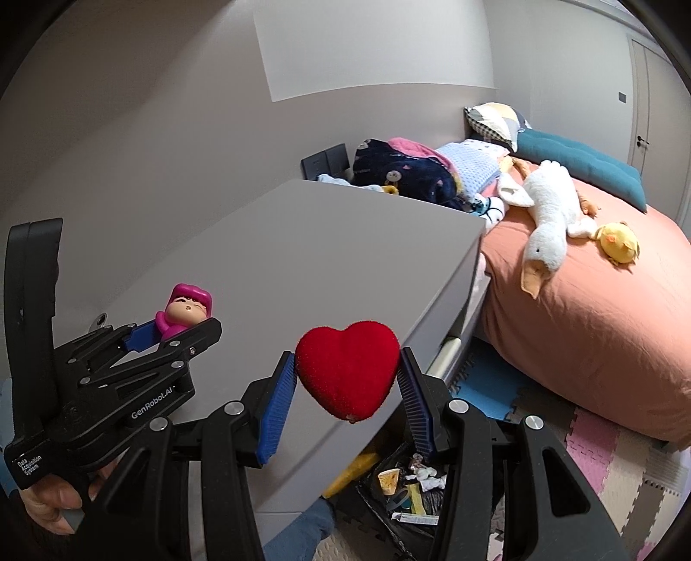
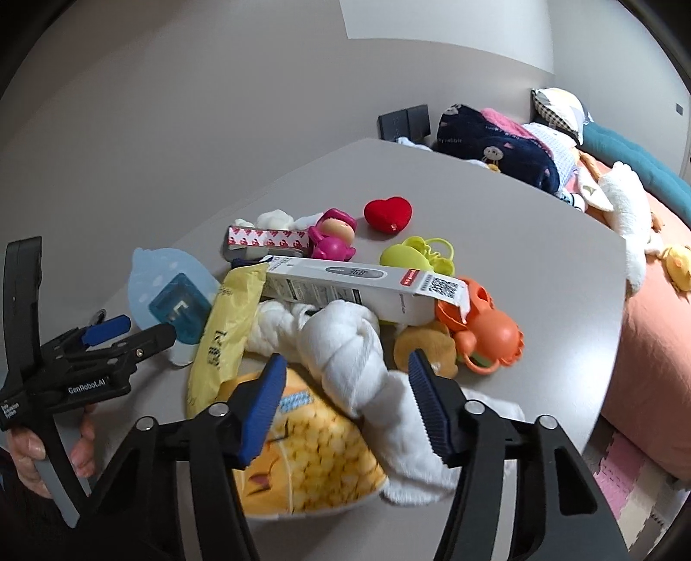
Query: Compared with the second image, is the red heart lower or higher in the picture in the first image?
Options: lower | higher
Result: lower
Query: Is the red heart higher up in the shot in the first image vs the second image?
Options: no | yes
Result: no
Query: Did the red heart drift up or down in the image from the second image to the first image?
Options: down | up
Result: down
